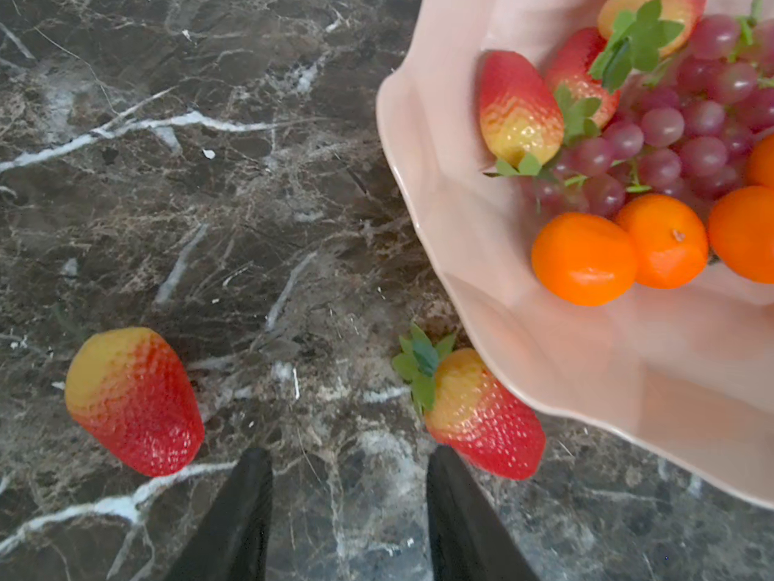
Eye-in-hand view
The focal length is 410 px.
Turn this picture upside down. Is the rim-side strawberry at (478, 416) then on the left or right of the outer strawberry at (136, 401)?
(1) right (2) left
(2) left
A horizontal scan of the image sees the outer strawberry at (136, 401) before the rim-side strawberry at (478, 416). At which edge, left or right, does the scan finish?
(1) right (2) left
(1) right
